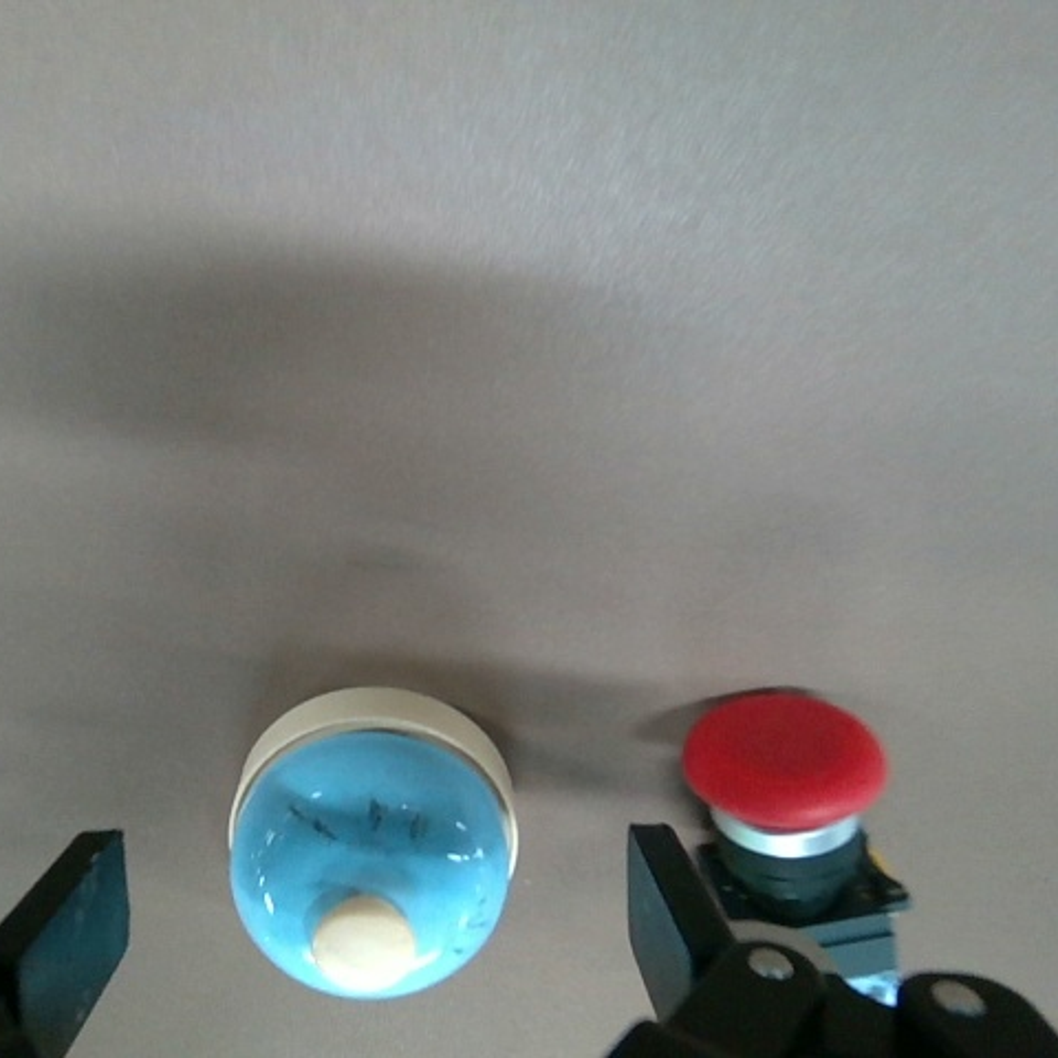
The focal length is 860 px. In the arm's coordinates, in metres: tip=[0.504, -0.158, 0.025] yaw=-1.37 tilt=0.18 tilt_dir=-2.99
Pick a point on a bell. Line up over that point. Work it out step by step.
Bell: at (375, 869)
Where the gripper would land: (376, 842)
Gap right in the image ≈ 0.000 m
Gap up in the image ≈ 0.000 m
Image right, in the arm's axes = (cos(yaw), sin(yaw)) = (cos(-1.37), sin(-1.37)) = (0.199, -0.980)
Image up, in the arm's axes = (-sin(yaw), cos(yaw)) = (0.980, 0.199)
Move = gap right × image right + gap up × image up = 0.000 × (0.199, -0.980) + 0.000 × (0.980, 0.199) = (0.000, 0.000) m
Target = tip + move = (0.504, -0.158) + (0.000, 0.000) = (0.504, -0.158) m
Distance to move = √(0.000² + 0.000²) = 0.000 m
Lined up to begin with (within 0.02 m)? 0.000 < 0.02, so yes
